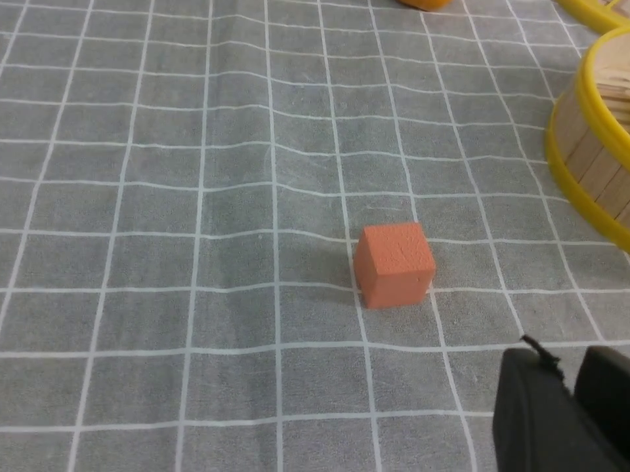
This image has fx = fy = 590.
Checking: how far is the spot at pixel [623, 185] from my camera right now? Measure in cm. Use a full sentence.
The distance from the camera to the spot at pixel [623, 185] is 37.8 cm.
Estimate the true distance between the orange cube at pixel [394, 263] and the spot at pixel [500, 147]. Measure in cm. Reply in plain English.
Straight-line distance, the orange cube at pixel [394, 263] to the spot at pixel [500, 147]: 17.5 cm.
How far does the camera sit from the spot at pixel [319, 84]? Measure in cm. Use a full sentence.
From where the picture was taken, the spot at pixel [319, 84] is about 46.9 cm away.
